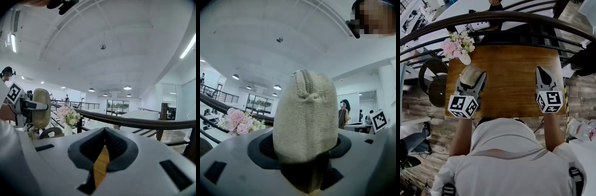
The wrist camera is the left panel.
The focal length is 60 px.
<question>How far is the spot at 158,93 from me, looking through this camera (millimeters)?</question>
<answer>1822 millimeters or so.</answer>
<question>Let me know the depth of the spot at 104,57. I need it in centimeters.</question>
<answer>I'd estimate 273.1 centimeters.</answer>
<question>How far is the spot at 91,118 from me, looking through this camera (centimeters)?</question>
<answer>Depth: 62.2 centimeters.</answer>
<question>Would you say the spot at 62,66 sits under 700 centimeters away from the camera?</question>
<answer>Yes.</answer>
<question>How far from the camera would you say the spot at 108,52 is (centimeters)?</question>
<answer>I'd estimate 239.4 centimeters.</answer>
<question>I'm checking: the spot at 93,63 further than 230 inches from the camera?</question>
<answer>No.</answer>
